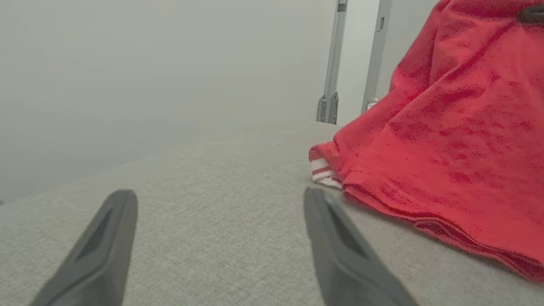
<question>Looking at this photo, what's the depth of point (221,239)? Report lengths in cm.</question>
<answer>26.9 cm.</answer>
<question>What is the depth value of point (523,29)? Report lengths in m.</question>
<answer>0.338 m.</answer>
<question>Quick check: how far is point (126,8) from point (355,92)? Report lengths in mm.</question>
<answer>726 mm.</answer>
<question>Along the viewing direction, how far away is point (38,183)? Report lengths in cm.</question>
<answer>59.2 cm.</answer>
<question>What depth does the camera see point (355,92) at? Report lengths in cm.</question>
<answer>120.0 cm.</answer>
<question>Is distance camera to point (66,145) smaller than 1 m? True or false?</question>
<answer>True.</answer>
